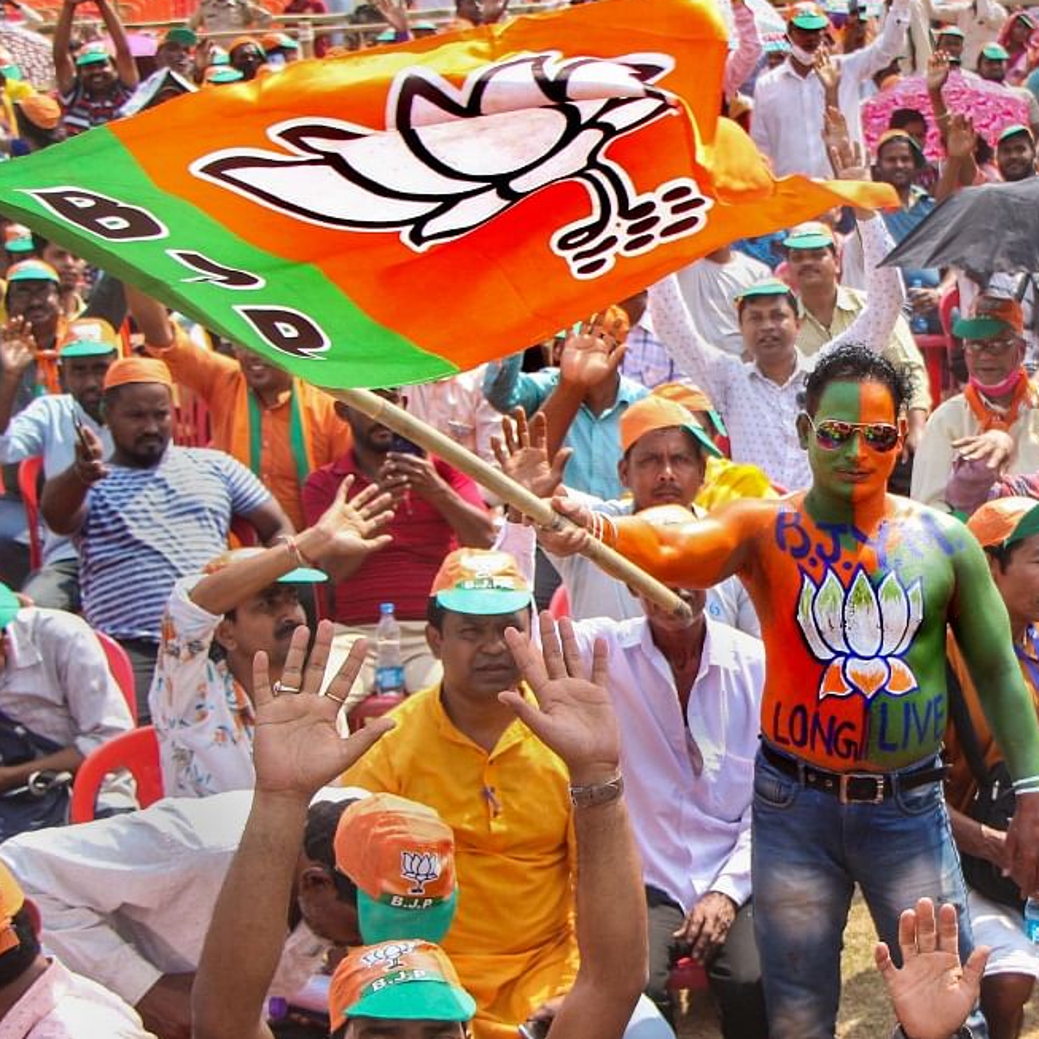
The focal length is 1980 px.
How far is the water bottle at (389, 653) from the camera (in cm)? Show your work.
Edges: (388, 602), (390, 694)
True span ≈ 32.3 cm
Apparent span = √((390 − 388)² + (694 − 602)²) = 92 px
Depth = focal length × true span / apparent span = 1980 × 32.3 / 92 = 695.2 cm
